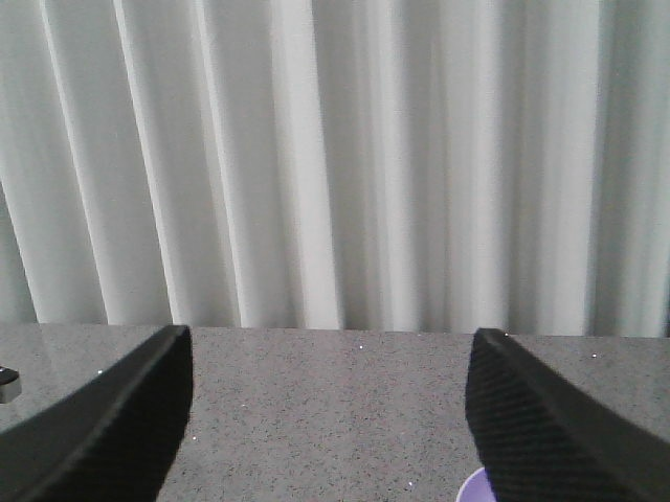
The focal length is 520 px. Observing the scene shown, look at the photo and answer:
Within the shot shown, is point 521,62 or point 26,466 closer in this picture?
point 26,466

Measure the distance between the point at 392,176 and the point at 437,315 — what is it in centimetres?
24.1

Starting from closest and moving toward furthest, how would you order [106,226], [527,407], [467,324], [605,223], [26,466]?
1. [26,466]
2. [527,407]
3. [605,223]
4. [467,324]
5. [106,226]

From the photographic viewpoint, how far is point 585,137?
67.6 cm

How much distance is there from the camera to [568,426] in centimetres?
7.9

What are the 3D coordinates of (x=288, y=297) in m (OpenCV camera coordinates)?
(-0.078, 0.107, 0.883)

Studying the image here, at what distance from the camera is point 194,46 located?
2.538ft

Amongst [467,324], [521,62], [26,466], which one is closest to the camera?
[26,466]

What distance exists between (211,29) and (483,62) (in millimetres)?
360

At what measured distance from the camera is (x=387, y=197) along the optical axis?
75.9 centimetres

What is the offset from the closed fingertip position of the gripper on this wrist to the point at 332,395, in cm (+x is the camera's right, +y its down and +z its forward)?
(-0.3, 17.7, 55.0)

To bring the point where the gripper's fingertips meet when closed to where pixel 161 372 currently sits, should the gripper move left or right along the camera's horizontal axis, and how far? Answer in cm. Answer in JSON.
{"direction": "left", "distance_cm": 3.2}

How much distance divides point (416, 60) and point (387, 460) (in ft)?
1.61

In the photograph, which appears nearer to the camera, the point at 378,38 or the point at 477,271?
the point at 378,38

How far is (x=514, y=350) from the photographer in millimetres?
105

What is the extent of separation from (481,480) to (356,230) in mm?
428

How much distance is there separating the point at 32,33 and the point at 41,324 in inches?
19.83

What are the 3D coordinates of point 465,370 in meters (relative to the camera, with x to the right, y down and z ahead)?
(0.176, 0.183, 0.703)

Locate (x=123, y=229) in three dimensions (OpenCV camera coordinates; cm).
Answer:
(-35.8, -0.9, 88.8)

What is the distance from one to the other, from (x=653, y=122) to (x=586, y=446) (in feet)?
2.41

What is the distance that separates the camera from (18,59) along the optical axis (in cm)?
83.2

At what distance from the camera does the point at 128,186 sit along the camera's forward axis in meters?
0.87

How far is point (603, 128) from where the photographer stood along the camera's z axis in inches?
26.27

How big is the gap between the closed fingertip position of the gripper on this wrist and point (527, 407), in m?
0.04

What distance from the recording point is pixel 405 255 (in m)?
0.78

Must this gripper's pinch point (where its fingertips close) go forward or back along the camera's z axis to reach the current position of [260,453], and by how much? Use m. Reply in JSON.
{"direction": "forward", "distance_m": 0.461}
